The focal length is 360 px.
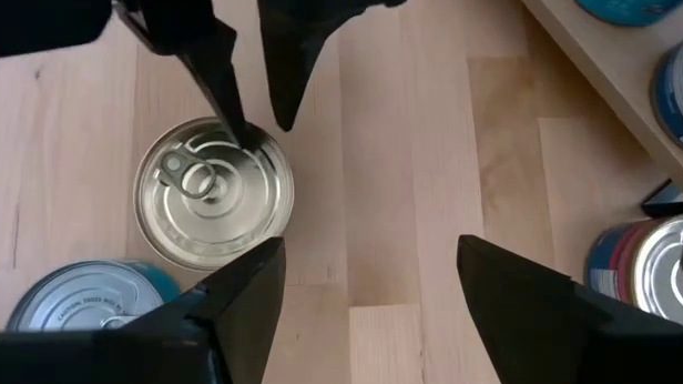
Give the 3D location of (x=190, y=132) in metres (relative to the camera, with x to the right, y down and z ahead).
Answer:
(-0.085, -0.033, 0.201)

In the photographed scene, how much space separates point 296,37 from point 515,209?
0.18 m

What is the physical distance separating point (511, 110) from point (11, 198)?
0.34 metres

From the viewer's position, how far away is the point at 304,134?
0.25 m

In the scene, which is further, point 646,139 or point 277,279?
point 646,139

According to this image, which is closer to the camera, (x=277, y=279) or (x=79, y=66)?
(x=277, y=279)

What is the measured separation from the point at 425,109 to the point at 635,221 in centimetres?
16.5

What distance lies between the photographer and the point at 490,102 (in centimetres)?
25.8

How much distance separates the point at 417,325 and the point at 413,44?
19.4 centimetres

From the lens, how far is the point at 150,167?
0.20 m

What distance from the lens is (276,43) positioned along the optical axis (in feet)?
0.60

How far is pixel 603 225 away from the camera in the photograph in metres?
0.25

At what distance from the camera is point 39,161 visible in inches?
9.13

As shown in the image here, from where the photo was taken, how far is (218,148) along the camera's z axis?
201 mm

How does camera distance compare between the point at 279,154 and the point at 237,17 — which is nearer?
the point at 279,154

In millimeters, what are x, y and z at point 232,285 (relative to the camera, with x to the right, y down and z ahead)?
(-22, 19, 72)

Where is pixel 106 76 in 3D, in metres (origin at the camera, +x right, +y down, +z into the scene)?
(-0.161, -0.080, 0.243)

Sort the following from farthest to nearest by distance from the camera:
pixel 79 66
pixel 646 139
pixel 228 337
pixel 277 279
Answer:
pixel 79 66 → pixel 646 139 → pixel 277 279 → pixel 228 337

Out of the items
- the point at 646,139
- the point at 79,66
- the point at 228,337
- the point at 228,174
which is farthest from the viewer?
the point at 79,66

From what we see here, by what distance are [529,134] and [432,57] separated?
88 millimetres

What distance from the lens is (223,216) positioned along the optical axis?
0.19m

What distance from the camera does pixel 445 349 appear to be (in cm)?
23.0

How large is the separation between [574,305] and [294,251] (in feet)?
0.61
